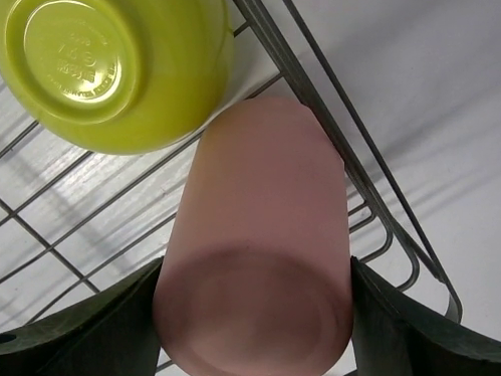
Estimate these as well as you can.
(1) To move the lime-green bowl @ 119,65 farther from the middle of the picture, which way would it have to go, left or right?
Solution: Left
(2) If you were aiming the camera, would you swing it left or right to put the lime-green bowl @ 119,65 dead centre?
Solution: Left
